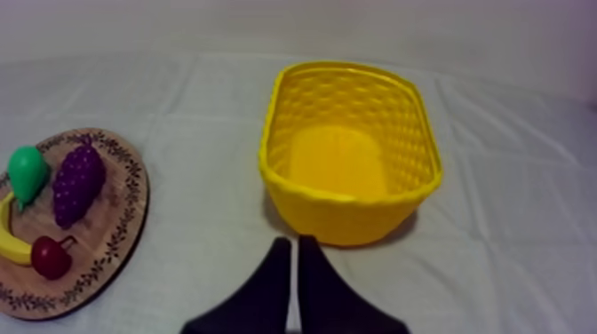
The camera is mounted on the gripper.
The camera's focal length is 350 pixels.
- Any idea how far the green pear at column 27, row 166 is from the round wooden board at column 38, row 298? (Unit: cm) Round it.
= 19
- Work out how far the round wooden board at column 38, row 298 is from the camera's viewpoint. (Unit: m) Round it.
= 0.29
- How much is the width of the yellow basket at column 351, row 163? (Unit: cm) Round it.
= 18
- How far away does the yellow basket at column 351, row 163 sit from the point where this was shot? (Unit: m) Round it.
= 0.46
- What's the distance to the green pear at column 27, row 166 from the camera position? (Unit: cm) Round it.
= 36
